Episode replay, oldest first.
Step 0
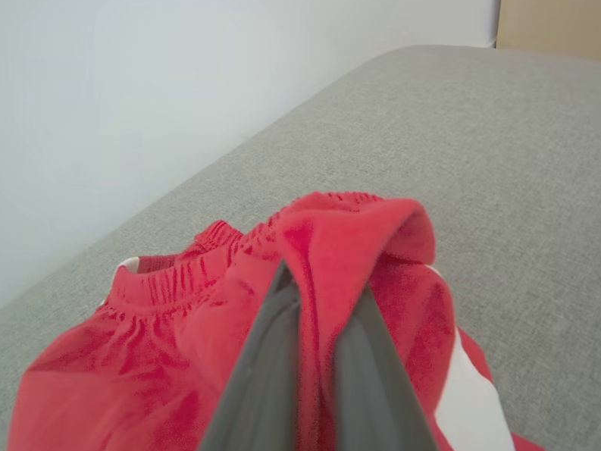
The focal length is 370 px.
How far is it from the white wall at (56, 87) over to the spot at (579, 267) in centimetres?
about 43.5 cm
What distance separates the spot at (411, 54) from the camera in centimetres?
about 40.3 cm
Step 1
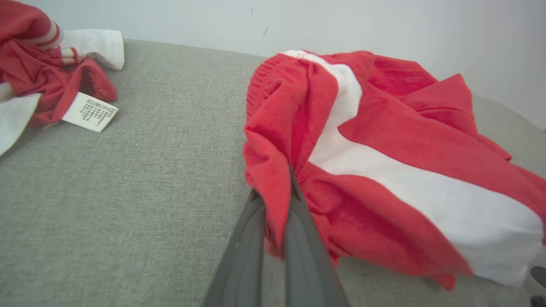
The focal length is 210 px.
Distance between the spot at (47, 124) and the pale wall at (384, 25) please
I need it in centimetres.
about 55.8 cm
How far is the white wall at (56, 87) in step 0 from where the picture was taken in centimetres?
about 34.2 cm
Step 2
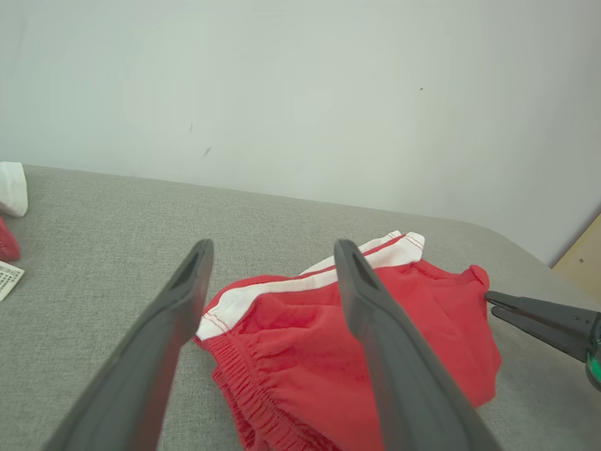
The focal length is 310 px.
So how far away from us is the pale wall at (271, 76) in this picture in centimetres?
about 47.8 cm
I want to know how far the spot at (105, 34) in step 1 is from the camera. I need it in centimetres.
about 21.5 cm
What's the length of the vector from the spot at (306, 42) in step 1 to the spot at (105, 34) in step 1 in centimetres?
about 35.7 cm
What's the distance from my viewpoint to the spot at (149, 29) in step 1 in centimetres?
about 37.7 cm
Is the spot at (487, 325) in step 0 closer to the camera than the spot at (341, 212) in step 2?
yes
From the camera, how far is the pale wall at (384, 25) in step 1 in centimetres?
about 42.5 cm
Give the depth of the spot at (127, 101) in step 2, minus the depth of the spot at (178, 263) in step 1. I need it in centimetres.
31.7 cm
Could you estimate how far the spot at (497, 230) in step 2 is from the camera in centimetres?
about 86.1 cm
